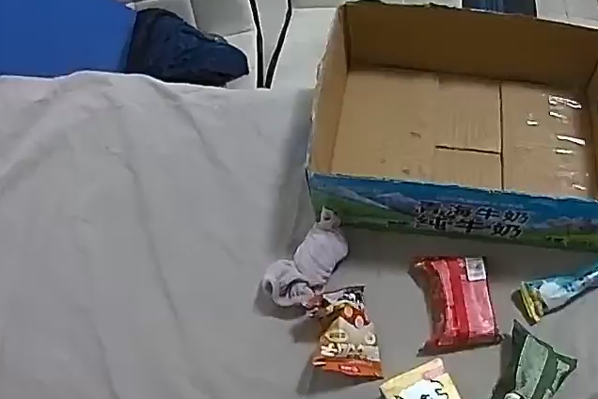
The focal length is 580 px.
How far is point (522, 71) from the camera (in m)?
0.673
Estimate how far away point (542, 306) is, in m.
0.564
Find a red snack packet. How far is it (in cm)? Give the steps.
Location: (455, 282)
Edge pixels: (450, 257), (461, 348)
Size in the image = sqrt((461 - 450)^2 + (348 - 257)^2) = 92 px
Actual size: about 9.2 cm
Distance = focal length * actual size / size in the image = 580 * 9.2 / 92 = 58.0 cm
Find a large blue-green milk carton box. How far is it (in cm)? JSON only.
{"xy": [450, 120], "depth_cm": 67.1}
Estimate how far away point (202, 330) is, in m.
0.578
